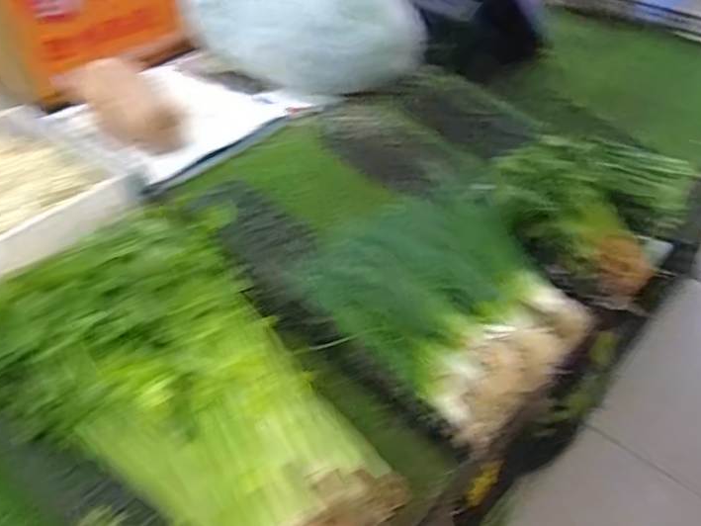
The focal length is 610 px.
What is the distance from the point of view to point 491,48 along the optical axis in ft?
4.70

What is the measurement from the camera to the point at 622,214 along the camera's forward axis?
115.4 cm

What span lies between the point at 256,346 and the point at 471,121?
0.72 m

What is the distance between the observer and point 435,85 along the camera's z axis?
1361mm

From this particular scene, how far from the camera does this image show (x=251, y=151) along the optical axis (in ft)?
4.26

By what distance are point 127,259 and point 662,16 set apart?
1.56m

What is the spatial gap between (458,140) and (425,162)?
6.67 inches

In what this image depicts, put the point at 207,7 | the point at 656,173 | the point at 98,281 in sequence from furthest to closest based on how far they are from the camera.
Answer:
the point at 207,7, the point at 656,173, the point at 98,281

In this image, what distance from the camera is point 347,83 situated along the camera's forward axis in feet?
4.65

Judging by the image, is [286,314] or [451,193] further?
[451,193]

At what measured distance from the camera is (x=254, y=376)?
91.7 centimetres

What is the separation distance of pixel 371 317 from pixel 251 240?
0.26 m

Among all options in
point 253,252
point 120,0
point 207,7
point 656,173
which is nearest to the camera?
point 253,252

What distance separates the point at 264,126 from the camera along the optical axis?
1.33 m

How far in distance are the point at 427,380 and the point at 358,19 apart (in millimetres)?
812

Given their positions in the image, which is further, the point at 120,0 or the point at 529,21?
the point at 120,0

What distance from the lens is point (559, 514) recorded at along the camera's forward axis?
1623 millimetres

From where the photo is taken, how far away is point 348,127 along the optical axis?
1.36 meters

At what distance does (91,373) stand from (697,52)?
1696 millimetres

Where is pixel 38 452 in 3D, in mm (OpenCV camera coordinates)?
(-436, 264, 858)

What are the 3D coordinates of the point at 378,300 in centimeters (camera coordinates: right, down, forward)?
(4.5, 6.0, 98.2)

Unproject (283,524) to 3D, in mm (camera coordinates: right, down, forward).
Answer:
(-83, 323, 756)

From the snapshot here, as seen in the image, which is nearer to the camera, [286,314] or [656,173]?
[286,314]
